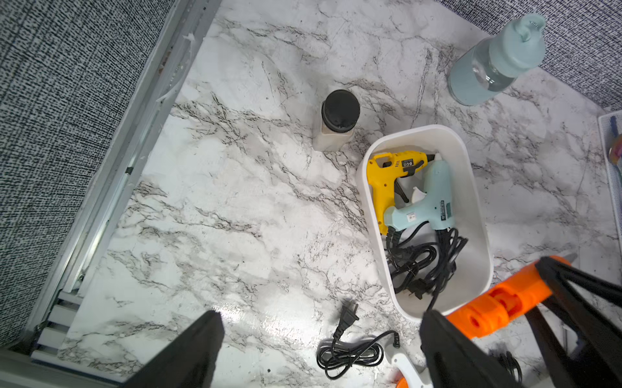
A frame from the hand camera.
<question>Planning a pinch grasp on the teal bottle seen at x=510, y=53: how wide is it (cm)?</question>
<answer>6.8 centimeters</answer>
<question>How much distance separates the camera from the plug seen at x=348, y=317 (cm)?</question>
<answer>32.7 centimeters</answer>
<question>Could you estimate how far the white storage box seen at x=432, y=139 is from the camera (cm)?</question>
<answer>31.8 centimeters</answer>
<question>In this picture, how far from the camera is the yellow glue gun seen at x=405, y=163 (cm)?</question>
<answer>32.5 centimeters</answer>
